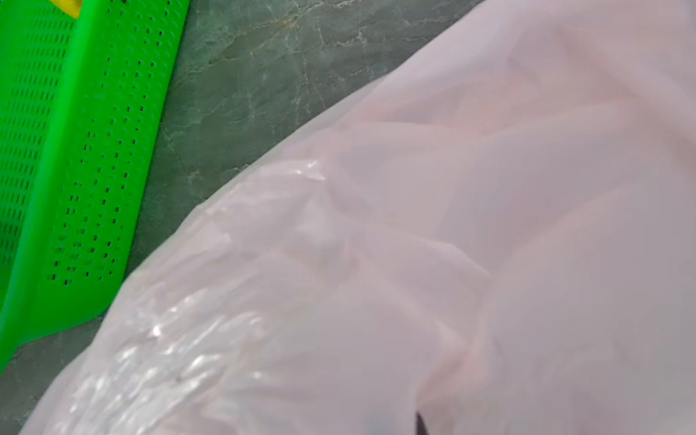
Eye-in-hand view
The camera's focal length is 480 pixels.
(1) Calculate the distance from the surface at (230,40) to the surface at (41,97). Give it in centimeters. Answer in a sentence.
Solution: Measured point to point, the surface at (230,40) and the surface at (41,97) are 18.5 cm apart.
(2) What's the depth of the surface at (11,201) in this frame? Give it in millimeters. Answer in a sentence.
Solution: The surface at (11,201) appears at a camera distance of 418 mm.
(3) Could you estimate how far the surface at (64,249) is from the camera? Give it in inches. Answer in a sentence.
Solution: The surface at (64,249) sits 11.8 in from the camera.
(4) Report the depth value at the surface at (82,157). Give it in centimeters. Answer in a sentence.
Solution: The z-distance from the camera to the surface at (82,157) is 29.5 cm.
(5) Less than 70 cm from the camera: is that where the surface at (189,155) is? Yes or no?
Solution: Yes
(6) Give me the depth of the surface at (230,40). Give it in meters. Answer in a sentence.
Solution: Measured from the camera, the surface at (230,40) is 0.349 m away.
